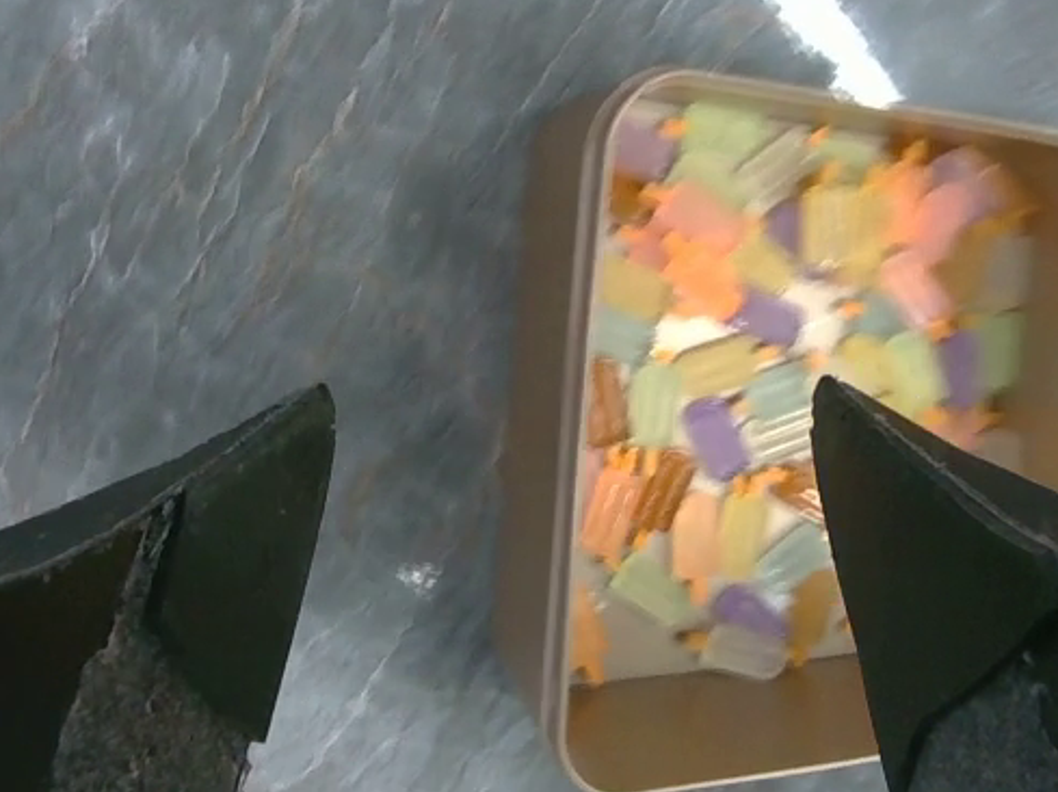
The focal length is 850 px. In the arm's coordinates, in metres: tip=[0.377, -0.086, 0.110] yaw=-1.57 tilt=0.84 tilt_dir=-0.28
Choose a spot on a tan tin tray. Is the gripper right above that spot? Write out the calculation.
Tan tin tray: pixel (695, 728)
Where the gripper would land: (474, 335)
Error right in the image ≈ 0.059 m
Error up in the image ≈ -0.117 m
Image right, in the arm's axes = (cos(yaw), sin(yaw)) = (cos(-1.57), sin(-1.57)) = (0.001, -1.000)
Image up, in the arm's axes = (-sin(yaw), cos(yaw)) = (1.000, 0.001)
Move = error right × image right + error up × image up = 0.059 × (0.001, -1.000) + (-0.117) × (1.000, 0.001) = (-0.117, -0.059) m
Goal = tip + move = (0.377, -0.086) + (-0.117, -0.059) = (0.260, -0.145) m
Length of the move = √((-0.117)² + (-0.059)²) = 0.131 m
Lined up (within 0.02 m)? 0.131 ≥ 0.02, so no
